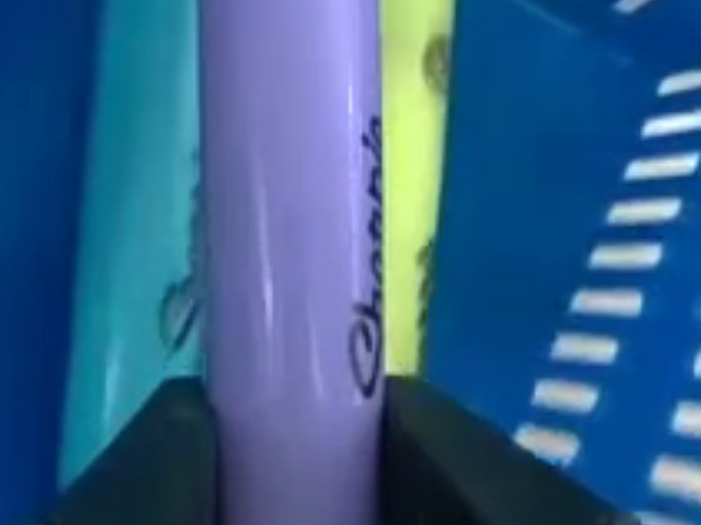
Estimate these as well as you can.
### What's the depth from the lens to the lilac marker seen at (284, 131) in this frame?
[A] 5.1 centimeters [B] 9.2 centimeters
B

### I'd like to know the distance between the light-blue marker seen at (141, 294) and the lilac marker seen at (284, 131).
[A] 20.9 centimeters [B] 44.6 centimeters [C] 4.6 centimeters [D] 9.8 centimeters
C

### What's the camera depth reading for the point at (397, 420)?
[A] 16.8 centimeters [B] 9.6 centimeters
B

